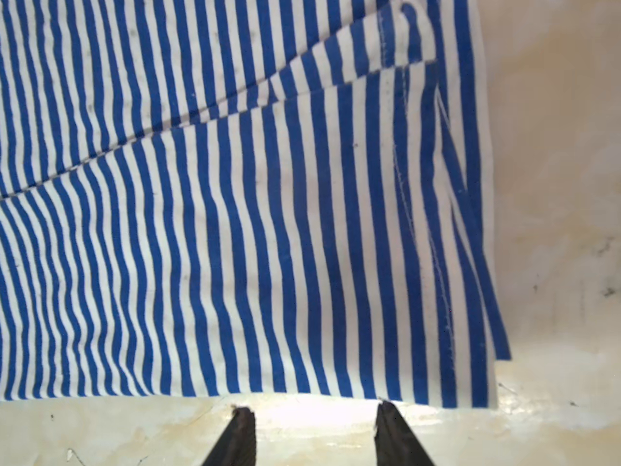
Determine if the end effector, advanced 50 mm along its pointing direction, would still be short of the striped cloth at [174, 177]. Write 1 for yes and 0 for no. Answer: 1
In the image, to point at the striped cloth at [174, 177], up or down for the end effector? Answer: up
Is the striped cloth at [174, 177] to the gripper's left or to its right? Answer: left
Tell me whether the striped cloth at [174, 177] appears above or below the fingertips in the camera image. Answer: above
